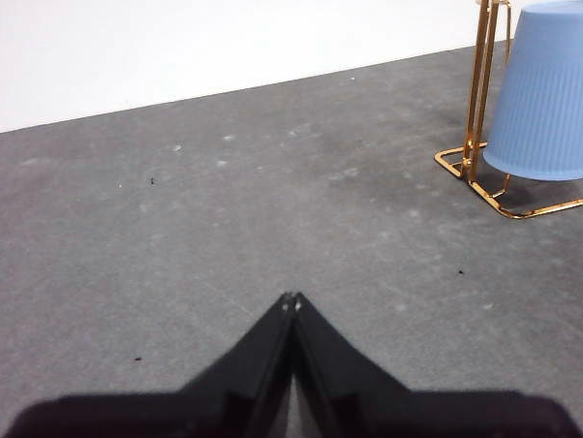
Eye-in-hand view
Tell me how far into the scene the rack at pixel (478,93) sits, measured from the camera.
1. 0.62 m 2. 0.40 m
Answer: 2.
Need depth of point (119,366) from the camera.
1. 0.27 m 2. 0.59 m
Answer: 1.
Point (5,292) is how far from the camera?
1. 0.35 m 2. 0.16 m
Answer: 1.
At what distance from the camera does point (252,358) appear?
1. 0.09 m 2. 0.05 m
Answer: 1.
